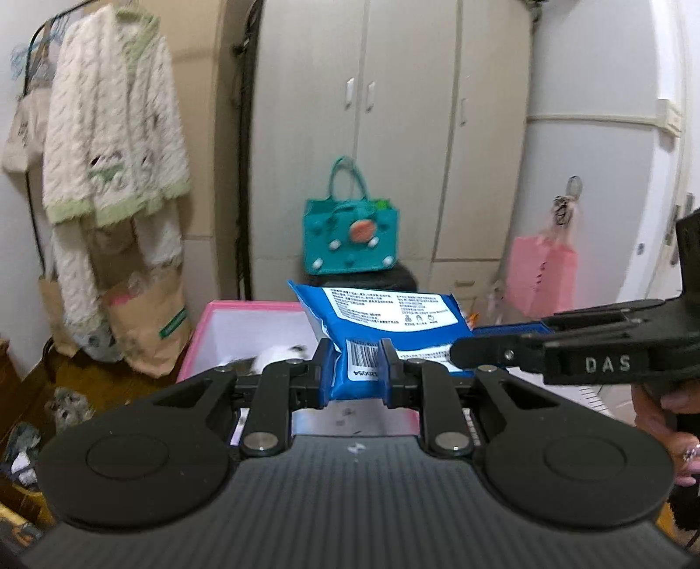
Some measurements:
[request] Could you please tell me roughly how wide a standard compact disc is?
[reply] A standard compact disc is about 12 centimetres in diameter.
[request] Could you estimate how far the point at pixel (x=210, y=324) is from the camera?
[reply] 36.3 centimetres.
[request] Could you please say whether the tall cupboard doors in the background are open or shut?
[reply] They are shut.
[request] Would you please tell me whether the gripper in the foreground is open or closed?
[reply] Partly open, around a packet
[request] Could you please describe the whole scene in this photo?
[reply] A black gripper is in the foreground of an indoor room, with a blue and white printed packet between its jaws and another black gripper arm marked DAS held by a hand at the right. Behind them are a pink-edged white object, a teal bag and tall pale cupboards. A fluffy cream garment with green trim hangs at the left above paper bags, and a pink bag hangs at the right.
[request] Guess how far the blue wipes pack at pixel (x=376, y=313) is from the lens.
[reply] 19.4 centimetres.
